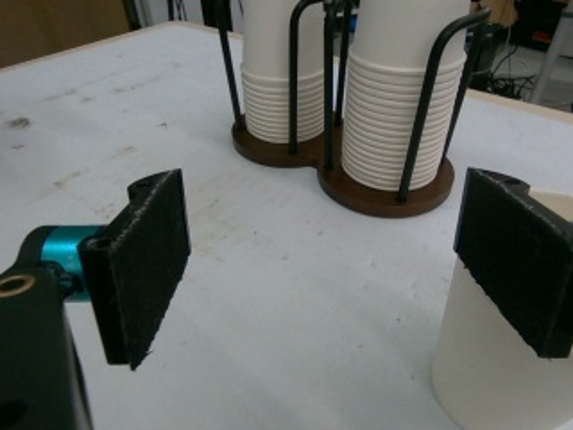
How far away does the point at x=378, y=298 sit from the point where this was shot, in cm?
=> Around 23 centimetres.
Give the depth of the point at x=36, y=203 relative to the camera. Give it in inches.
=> Around 12 inches.
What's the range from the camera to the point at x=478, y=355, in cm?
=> Around 14 centimetres.
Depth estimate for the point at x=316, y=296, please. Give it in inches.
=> Around 9 inches.
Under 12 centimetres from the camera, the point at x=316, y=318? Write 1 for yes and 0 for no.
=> 0
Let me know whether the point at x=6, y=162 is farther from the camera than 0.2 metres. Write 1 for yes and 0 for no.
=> 1
